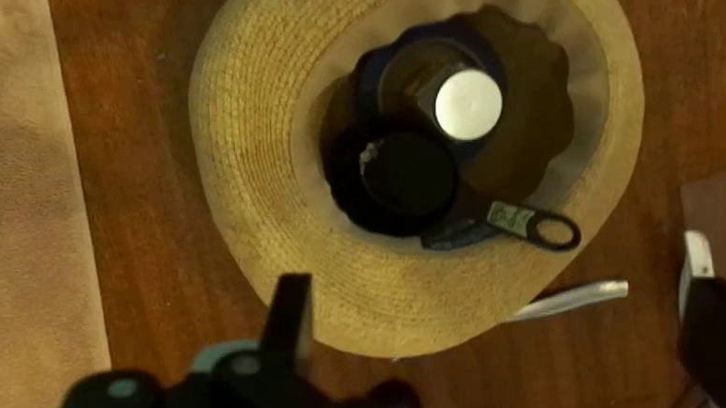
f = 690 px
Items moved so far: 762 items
what depth is the upturned straw hat at [255, 102] at
approx. 41.4 cm
Going by depth from the camera, is the surface at [651, 8] the nearer one relative to the surface at [437, 340]? Write 1 for yes and 0 for no.
0
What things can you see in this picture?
A straw hat, a black measuring cup, a round white-topped item, and a silvery handle on a brown wooden surface.
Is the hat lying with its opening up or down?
The hat is upside down, with its opening facing up.
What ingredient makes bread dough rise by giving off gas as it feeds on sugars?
Yeast
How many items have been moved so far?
762 items
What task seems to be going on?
It looks like small items are being put into or taken out of a hat.
